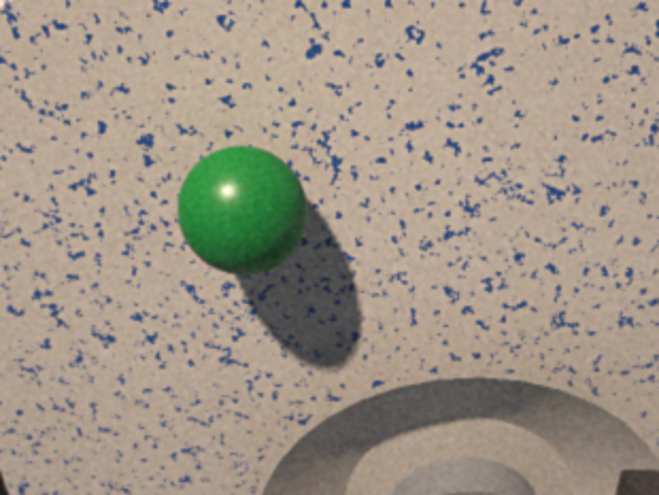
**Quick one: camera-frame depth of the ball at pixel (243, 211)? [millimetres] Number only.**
205

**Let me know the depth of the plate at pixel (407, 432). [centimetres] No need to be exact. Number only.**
28

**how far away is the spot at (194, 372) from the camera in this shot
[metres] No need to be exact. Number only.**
0.28

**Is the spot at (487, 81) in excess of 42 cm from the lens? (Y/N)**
N

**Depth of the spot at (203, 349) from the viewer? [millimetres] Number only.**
275

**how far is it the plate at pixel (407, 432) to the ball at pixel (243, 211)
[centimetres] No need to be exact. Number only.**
13

